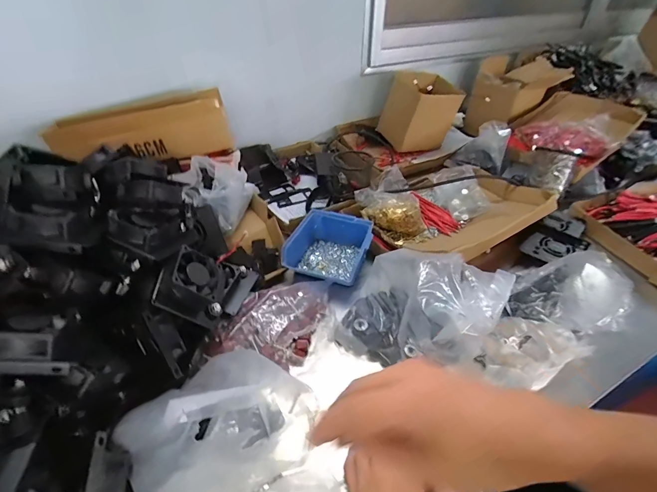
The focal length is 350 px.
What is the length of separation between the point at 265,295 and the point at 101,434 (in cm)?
23.9

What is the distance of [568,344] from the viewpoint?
45.7cm

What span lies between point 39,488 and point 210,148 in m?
0.549

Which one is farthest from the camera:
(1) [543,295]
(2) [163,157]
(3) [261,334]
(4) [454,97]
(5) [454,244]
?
(4) [454,97]

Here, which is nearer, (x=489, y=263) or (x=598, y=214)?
(x=489, y=263)

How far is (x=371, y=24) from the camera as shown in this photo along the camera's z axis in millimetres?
864

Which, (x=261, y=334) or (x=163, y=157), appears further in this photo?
(x=163, y=157)

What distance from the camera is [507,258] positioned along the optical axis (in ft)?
2.032

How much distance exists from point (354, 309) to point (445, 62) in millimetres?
1057

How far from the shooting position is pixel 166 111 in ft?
2.071

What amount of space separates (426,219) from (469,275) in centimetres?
25.5

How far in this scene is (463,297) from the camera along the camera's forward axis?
36.4cm

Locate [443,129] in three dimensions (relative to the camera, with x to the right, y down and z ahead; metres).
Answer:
(0.321, -0.323, 0.960)

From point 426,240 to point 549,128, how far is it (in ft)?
1.756

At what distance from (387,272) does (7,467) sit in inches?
16.68

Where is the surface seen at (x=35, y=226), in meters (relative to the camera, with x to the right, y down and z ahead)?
(-0.306, -0.020, 0.360)

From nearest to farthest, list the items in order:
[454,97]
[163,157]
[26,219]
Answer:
[26,219] < [163,157] < [454,97]

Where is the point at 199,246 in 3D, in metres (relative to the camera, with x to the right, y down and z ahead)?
(-0.194, 0.000, 0.519)

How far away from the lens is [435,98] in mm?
902

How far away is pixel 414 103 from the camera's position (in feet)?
2.703

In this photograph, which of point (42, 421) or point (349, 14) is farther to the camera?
point (349, 14)

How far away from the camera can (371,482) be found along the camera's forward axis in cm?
29.4

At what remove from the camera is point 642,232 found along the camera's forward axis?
2.010 ft
